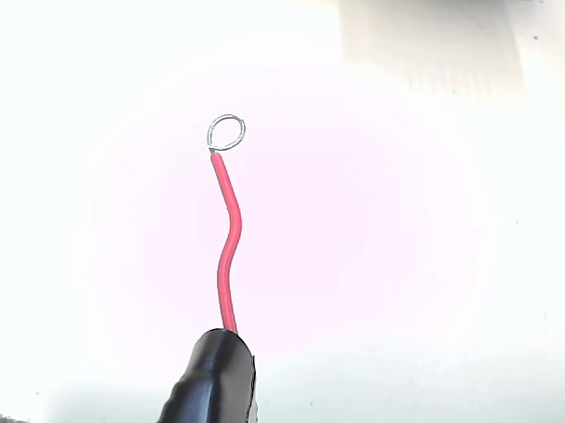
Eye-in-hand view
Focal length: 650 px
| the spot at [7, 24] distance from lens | 0.317 m. |
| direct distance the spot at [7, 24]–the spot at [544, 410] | 0.331 m. |
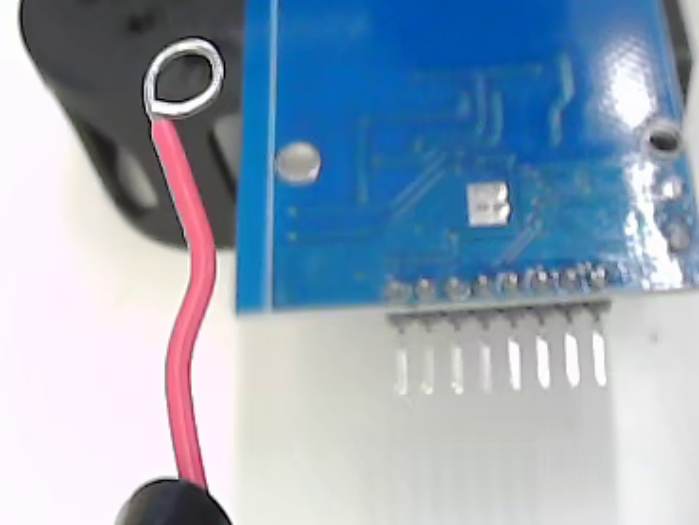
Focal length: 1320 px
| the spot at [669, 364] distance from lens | 0.301 m. |
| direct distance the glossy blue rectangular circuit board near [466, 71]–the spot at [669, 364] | 0.092 m. |
